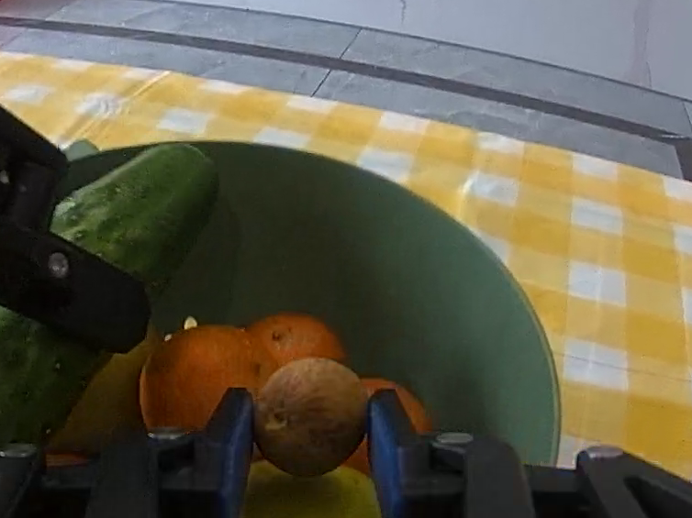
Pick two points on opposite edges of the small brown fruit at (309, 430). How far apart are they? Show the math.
Actual span ≈ 2.5 cm
Opposite edges: (308, 476), (313, 357)
Apparent span = sqrt((313 - 308)^2 + (476 - 357)^2) = 119 px
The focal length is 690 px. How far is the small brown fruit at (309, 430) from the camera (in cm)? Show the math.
Depth = focal length * actual span / apparent span = 690 * 2.5 / 119 = 14.5 cm
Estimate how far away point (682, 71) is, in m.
1.396
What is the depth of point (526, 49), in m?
1.503
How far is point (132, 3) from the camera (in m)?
1.711
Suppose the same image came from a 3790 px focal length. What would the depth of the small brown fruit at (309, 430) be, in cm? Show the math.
Depth = focal length * actual span / apparent span = 3790 * 2.5 / 119 = 79.6 cm
